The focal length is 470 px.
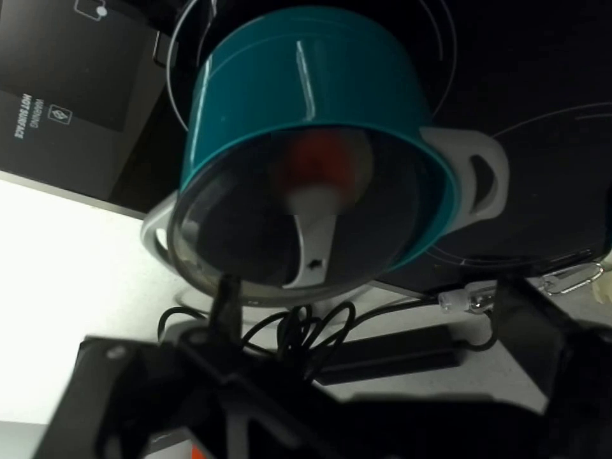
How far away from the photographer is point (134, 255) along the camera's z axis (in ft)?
1.199

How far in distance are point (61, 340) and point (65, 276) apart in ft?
0.507

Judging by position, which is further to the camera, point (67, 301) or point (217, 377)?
point (67, 301)

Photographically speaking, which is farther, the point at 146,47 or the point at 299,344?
the point at 299,344

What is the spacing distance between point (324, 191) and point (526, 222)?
0.243 meters

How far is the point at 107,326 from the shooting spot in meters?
0.474

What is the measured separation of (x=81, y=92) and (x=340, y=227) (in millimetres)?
149

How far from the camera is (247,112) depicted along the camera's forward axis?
0.157 metres

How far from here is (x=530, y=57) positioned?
0.765 ft

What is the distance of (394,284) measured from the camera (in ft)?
1.404

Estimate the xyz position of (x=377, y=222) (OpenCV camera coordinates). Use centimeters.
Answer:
(2.8, -0.3, 18.9)

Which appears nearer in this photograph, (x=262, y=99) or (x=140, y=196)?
(x=262, y=99)

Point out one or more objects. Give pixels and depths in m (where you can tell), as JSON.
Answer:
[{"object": "clear glass lid", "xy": [248, 230]}, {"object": "pale handle", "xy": [317, 242], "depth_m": 0.186}]

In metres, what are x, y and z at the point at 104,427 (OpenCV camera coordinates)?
(-0.037, 0.036, 0.083)

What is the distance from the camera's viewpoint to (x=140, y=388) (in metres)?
0.103

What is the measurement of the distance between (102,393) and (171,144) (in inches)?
7.53

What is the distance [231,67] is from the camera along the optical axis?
181 millimetres

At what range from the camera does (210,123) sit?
6.58 inches
